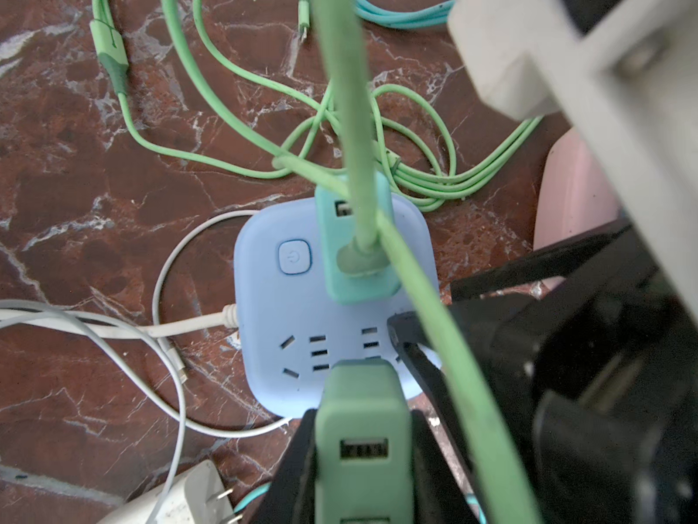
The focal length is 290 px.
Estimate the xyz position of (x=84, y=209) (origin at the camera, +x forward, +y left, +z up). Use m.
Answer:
(0.190, 0.160, 0.030)

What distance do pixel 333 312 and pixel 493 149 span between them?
13.4cm

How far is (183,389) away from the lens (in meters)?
0.18

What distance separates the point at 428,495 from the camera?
0.208ft

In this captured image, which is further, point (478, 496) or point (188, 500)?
point (188, 500)

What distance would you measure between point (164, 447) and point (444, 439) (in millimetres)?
162

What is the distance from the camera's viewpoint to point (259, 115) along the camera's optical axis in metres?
0.19

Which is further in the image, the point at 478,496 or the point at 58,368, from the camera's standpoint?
the point at 58,368

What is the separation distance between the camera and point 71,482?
180 mm

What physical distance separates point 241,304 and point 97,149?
0.459ft

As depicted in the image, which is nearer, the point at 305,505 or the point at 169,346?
the point at 305,505

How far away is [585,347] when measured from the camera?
5.9cm

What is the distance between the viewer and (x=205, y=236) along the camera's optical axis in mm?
184

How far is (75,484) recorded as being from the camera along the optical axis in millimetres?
180

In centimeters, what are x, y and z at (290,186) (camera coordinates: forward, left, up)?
(18.2, 3.5, 4.3)

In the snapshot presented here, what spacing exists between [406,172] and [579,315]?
0.12 meters

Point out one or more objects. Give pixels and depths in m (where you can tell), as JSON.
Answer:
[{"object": "blue socket", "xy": [313, 345], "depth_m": 0.141}, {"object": "teal plug", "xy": [354, 289]}, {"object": "green cable", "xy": [355, 114]}, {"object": "green plug", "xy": [361, 436], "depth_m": 0.076}]

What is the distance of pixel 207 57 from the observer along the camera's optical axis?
19.0 centimetres
